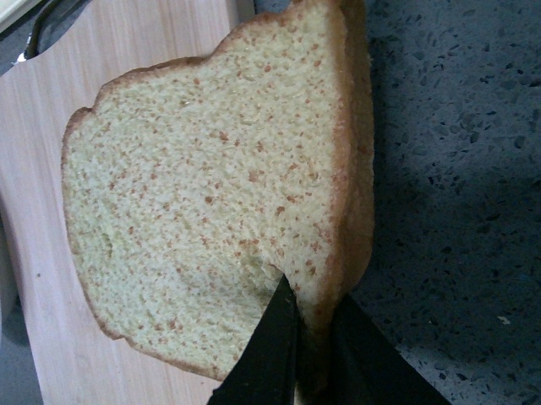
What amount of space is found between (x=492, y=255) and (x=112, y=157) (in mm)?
132

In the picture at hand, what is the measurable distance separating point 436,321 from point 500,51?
0.266 feet

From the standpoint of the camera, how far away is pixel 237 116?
96 millimetres

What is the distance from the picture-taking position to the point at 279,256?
0.09 metres

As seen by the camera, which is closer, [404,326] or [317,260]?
[317,260]

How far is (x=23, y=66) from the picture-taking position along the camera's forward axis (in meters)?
0.20

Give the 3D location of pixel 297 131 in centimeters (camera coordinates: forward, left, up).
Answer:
(8.6, -0.7, 1.9)

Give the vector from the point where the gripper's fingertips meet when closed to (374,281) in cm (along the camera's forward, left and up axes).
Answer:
(1.7, -2.8, -0.4)

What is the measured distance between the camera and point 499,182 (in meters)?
0.09

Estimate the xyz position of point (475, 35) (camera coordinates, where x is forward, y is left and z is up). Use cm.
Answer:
(9.1, -5.5, 4.7)

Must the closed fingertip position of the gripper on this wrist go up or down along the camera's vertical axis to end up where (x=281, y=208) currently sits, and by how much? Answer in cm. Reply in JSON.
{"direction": "up", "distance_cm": 2.2}

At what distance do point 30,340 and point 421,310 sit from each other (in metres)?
0.28

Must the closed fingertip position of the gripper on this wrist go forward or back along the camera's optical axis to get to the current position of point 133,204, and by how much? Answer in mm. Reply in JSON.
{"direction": "forward", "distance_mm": 25}

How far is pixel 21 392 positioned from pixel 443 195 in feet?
1.33

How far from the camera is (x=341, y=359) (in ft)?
0.25

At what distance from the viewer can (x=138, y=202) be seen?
12.4 cm

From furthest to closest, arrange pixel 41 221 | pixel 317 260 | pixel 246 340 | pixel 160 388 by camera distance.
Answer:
pixel 41 221
pixel 160 388
pixel 246 340
pixel 317 260

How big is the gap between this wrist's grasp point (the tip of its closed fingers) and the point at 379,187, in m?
0.04

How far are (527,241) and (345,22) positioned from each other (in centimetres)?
7.6

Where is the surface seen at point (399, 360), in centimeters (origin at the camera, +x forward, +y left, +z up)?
(6.6, -2.5, -3.0)

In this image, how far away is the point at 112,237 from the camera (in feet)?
0.45

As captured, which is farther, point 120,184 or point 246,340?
point 120,184

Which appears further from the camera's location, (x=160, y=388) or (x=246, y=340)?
(x=160, y=388)

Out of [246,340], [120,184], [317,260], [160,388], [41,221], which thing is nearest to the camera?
[317,260]

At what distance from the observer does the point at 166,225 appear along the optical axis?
11.8 centimetres

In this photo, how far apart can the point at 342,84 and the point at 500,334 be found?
86mm

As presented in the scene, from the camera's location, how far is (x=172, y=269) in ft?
0.39
